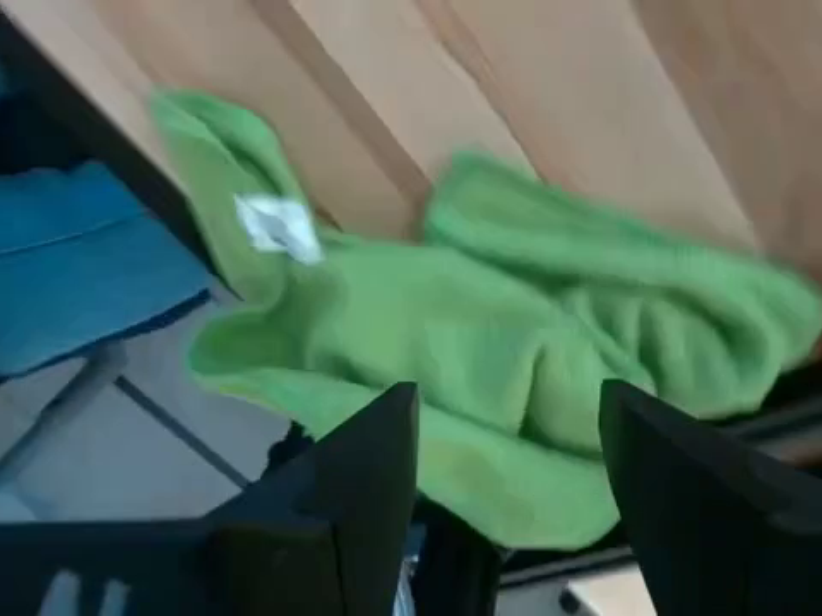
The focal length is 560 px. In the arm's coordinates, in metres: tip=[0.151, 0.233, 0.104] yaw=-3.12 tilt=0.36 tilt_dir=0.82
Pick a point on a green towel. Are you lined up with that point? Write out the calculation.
Green towel: pixel (548, 298)
Where the gripper would land: (568, 187)
Gap right in the image: about -0.002 m
Gap up in the image: about -0.043 m
Image right, in the arm's axes = (cos(yaw), sin(yaw)) = (cos(-3.12), sin(-3.12)) = (-1.000, -0.022)
Image up, in the arm's axes = (-sin(yaw), cos(yaw)) = (0.022, -1.000)
Move = gap right * image right + gap up * image up = -0.002 * (-1.000, -0.022) + (-0.043) * (0.022, -1.000) = (0.001, 0.043) m
Target = tip + move = (0.151, 0.233) + (0.001, 0.043) = (0.152, 0.276) m
Distance to move = sqrt(0.001^2 + 0.043^2) = 0.043 m
Lined up (within 0.02 m)? 0.043 >= 0.02, so no
